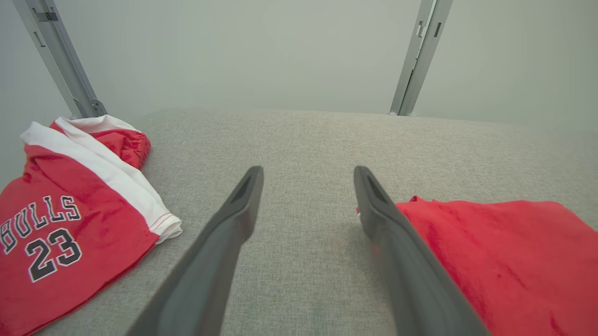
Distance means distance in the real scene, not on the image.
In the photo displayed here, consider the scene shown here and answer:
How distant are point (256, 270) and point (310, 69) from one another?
595mm

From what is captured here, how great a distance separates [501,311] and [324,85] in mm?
641

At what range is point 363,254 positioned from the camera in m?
0.198

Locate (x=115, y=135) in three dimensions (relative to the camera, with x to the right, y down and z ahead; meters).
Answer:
(-0.215, -0.030, 0.261)

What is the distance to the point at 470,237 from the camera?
0.164 m

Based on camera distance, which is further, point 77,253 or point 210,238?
point 77,253

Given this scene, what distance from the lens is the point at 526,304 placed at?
0.139 m

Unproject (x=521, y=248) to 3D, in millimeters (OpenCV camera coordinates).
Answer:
(176, 69, 171)

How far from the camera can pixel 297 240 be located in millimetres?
207

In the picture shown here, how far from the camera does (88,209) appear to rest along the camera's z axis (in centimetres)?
19.3

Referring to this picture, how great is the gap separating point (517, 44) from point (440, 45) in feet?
0.688

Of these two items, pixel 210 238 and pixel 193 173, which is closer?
pixel 210 238

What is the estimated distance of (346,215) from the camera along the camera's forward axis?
0.748 feet

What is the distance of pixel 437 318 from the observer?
0.050m

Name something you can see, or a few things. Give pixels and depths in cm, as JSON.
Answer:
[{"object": "garment", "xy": [505, 261], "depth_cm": 15.5}]

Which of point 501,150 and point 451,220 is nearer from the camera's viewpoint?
point 451,220

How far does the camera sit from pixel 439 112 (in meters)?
0.722

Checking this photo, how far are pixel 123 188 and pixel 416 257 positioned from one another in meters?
0.258
